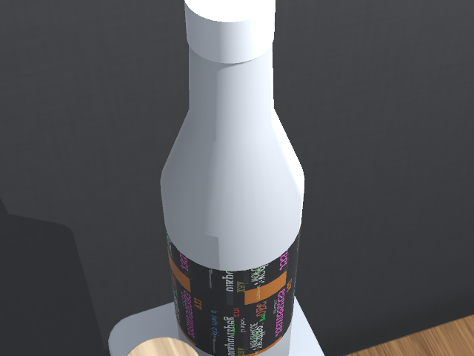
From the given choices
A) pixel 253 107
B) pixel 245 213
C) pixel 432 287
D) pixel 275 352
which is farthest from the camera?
pixel 432 287

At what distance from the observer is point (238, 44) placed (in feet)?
0.831

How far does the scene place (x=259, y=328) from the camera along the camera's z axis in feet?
1.194

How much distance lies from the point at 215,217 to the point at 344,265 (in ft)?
1.038

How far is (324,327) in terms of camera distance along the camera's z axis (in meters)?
0.667

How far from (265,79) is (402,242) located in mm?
364

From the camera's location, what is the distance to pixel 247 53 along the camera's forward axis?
0.258 meters

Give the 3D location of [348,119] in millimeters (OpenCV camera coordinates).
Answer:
(68, -36, 477)

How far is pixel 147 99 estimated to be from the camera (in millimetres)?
411

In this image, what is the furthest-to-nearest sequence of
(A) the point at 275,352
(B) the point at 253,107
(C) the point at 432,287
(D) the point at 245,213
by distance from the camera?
(C) the point at 432,287 > (A) the point at 275,352 > (D) the point at 245,213 > (B) the point at 253,107

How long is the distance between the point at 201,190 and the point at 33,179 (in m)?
0.160

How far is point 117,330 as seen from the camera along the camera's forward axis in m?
0.437

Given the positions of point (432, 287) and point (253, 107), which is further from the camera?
point (432, 287)

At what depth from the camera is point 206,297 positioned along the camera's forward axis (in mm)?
344

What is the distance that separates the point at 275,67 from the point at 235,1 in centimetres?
17.3

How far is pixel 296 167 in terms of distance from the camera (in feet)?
1.039

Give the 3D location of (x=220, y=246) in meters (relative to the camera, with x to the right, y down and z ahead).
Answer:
(-0.007, 0.027, 0.312)

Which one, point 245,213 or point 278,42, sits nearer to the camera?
point 245,213

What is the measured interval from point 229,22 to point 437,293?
50.2 centimetres

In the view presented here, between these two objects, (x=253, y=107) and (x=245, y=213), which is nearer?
(x=253, y=107)

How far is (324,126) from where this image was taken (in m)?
0.475

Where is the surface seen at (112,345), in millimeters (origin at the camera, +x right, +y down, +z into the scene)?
(-68, 92, 431)

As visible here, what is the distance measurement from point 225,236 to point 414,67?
209mm
